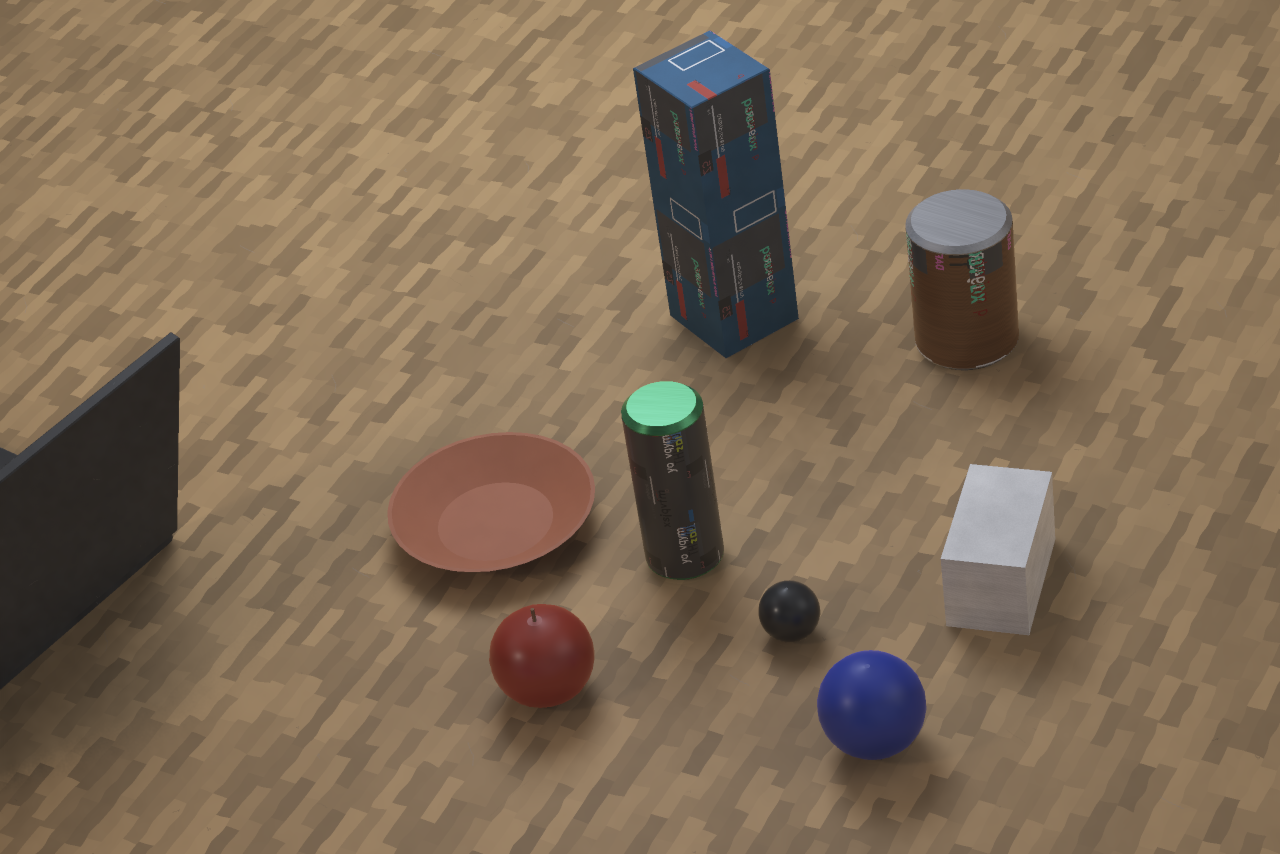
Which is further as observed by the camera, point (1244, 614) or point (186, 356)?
point (186, 356)

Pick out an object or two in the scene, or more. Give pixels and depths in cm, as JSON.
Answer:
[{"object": "can", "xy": [673, 479], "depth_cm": 190.0}, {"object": "block", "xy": [998, 549], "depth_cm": 186.0}]

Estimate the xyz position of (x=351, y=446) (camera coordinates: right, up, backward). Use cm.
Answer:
(-20.6, -1.4, -211.3)

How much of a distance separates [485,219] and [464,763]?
585 mm

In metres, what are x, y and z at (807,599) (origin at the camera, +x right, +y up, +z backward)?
(0.107, -0.110, -1.883)

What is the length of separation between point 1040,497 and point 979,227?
9.17 inches

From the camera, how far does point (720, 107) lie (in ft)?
6.601

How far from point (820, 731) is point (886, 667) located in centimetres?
8.0

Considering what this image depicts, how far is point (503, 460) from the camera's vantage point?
2.061m

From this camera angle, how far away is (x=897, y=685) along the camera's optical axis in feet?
5.834

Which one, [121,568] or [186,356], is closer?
[121,568]

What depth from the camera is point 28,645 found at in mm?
1962

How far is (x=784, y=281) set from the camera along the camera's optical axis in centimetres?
213.2

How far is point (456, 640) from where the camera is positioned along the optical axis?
76.57 inches

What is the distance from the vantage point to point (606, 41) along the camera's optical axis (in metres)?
2.484

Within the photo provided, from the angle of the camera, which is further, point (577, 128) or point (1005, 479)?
point (577, 128)

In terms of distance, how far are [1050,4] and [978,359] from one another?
18.92 inches

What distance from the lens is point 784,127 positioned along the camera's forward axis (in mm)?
2353
